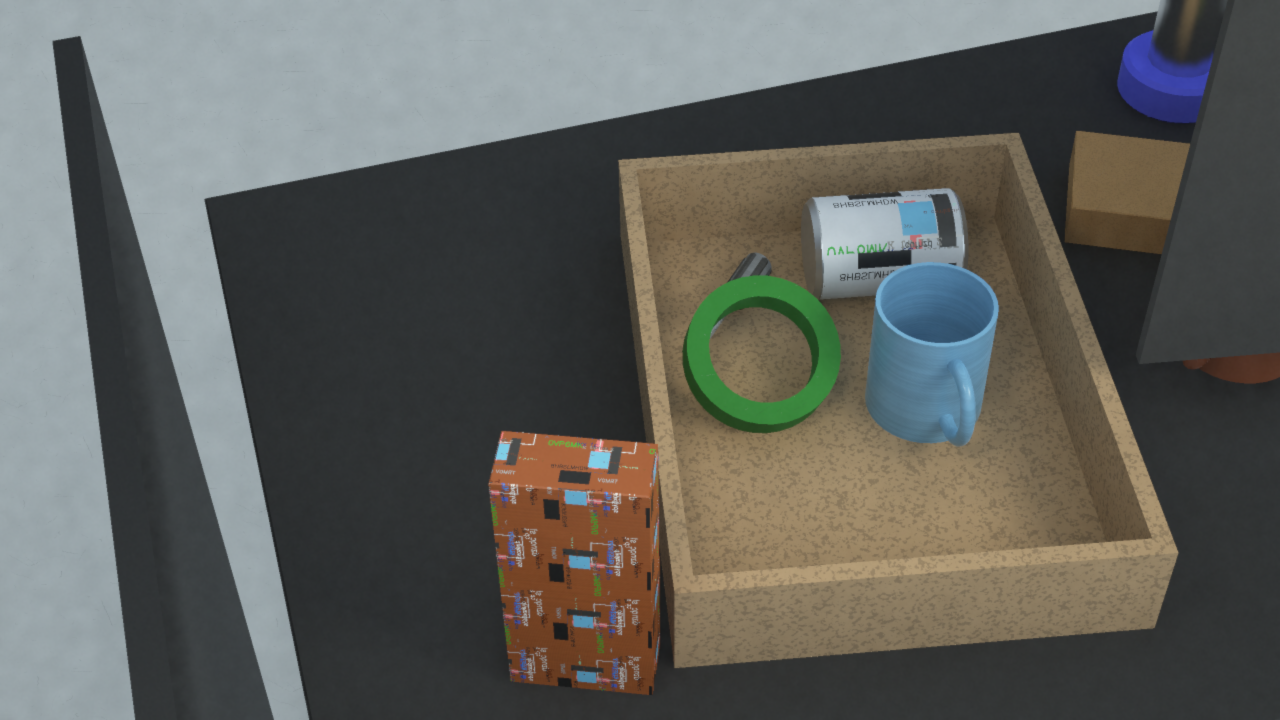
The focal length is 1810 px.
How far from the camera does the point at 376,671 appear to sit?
1.109m

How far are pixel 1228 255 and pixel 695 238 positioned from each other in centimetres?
43.0

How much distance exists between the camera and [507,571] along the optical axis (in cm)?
102.3

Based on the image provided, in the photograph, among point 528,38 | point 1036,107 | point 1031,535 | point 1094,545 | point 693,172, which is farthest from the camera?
point 528,38

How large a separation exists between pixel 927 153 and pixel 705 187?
166 mm

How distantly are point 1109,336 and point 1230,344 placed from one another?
0.168 meters

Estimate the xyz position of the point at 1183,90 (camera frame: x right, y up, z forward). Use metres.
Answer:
(0.436, 0.216, 1.450)

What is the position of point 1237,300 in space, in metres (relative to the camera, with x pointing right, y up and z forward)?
(0.368, 0.037, 1.112)

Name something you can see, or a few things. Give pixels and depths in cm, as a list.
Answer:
- can (878, 238): 128.0 cm

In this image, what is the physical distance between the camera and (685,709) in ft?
3.565

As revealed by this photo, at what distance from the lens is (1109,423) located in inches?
45.03

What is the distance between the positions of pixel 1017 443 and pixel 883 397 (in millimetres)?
98

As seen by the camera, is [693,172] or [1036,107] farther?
[1036,107]

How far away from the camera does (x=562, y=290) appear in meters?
1.345

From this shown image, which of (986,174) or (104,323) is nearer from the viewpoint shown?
(104,323)

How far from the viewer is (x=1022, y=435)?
1234 millimetres

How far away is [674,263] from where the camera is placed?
53.55 inches

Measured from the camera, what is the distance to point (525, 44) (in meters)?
3.104
